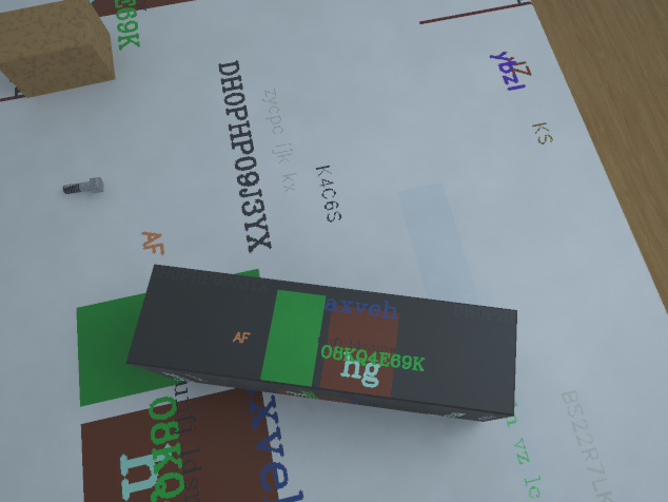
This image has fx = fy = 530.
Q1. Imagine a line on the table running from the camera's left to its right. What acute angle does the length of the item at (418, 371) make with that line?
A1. 9 deg

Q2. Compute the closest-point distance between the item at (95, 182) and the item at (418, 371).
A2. 95 mm

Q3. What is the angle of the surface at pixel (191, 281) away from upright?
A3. 90 deg

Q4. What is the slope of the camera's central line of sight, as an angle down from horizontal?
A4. 70 deg

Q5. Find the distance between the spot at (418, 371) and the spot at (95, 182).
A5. 236 mm

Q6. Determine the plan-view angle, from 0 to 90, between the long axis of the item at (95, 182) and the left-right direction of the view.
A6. 8 deg

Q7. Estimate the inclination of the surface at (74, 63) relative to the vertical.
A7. 0 deg

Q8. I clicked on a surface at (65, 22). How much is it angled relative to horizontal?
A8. 0 deg

